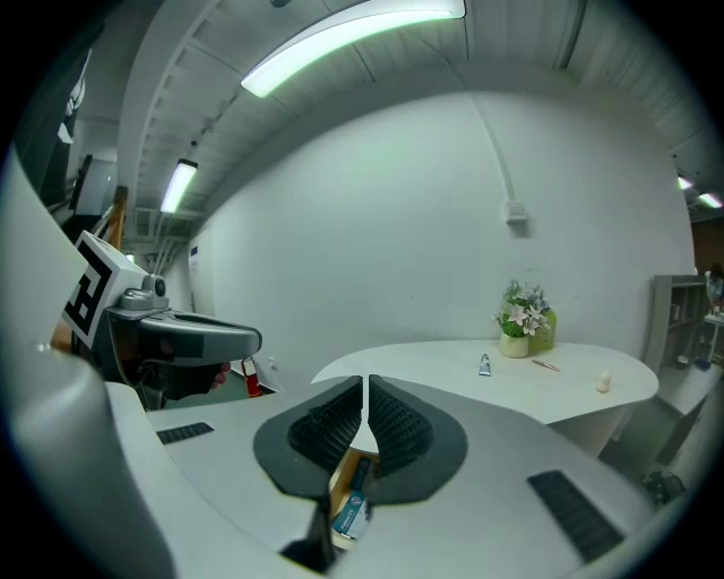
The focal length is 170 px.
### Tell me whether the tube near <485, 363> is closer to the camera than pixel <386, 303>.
Yes

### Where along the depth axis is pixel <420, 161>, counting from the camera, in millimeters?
I'd estimate 761 mm.

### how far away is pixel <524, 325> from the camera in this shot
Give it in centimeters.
It's about 46 cm away.

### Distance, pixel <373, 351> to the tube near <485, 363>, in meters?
Roughly 0.46 m.

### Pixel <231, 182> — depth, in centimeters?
The depth is 154 cm.

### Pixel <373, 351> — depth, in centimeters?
It's 76 cm away.

